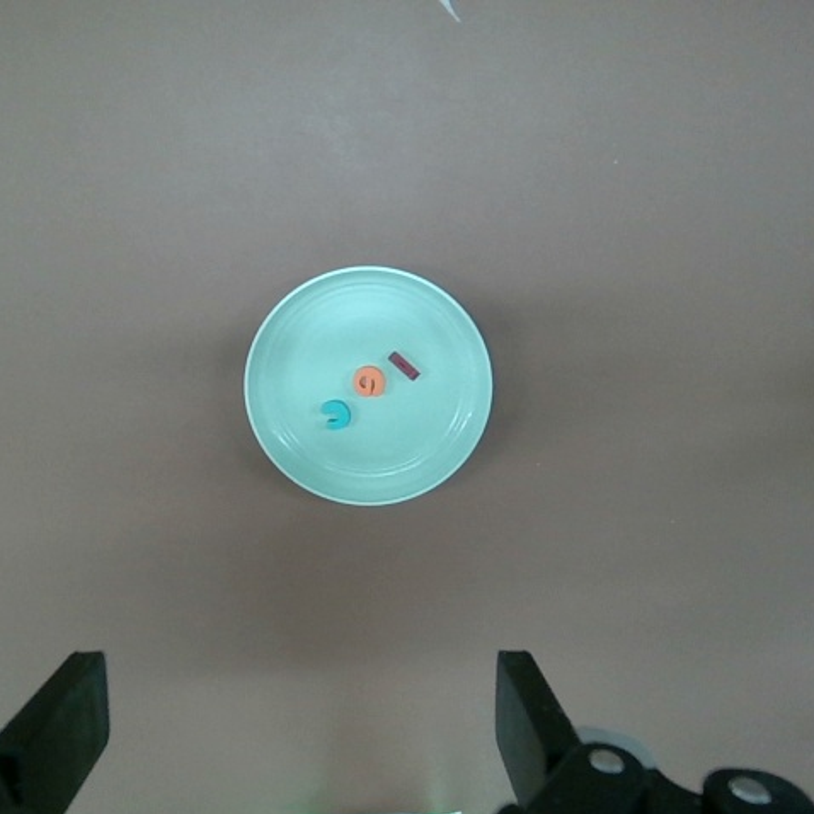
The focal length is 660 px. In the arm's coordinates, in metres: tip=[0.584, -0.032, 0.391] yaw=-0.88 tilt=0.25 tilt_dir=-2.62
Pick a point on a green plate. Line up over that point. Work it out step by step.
Green plate: at (338, 324)
Where the gripper would land: (351, 334)
Error right in the picture ≈ -0.011 m
Error up in the picture ≈ 0.009 m
Picture right, in the arm's axes = (cos(yaw), sin(yaw)) = (cos(-0.88), sin(-0.88)) = (0.637, -0.771)
Picture up, in the arm's axes = (-sin(yaw), cos(yaw)) = (0.771, 0.637)
Move = error right × picture right + error up × picture up = -0.011 × (0.637, -0.771) + 0.009 × (0.771, 0.637) = (0.000, 0.014) m
Goal = tip + move = (0.584, -0.032) + (0.000, 0.014) = (0.584, -0.018) m
Length of the move = √(0.000² + 0.014²) = 0.014 m
Lined up already (within 0.02 m)? 0.014 < 0.02, so yes
